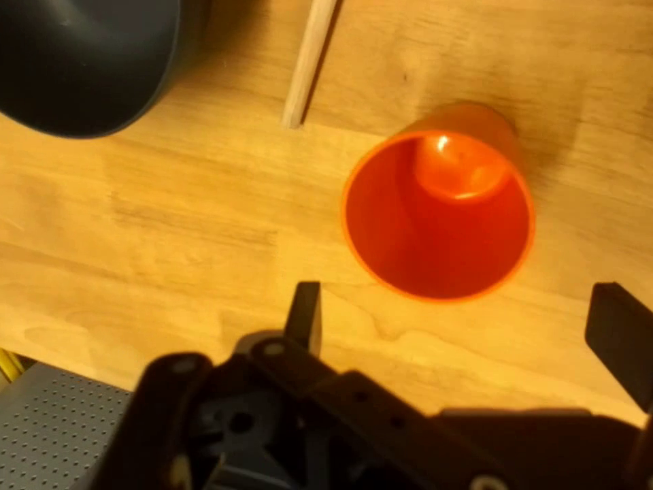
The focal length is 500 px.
Find out if the point at 404,182 is farther than 60 centimeters from the camera
Answer yes or no.
=> no
The point at 268,26 and the point at 571,74: which one is nearer to the camera?
=> the point at 571,74
State how much farther from the camera the point at 271,237 is than the point at 277,113.
=> ~4.8 centimeters
Does the point at 650,303 sit beyond the 59 centimeters mark from the camera? Answer yes or no.
=> no
Please give distance of the point at 459,418 from the point at 271,237.
=> ~25.8 centimeters
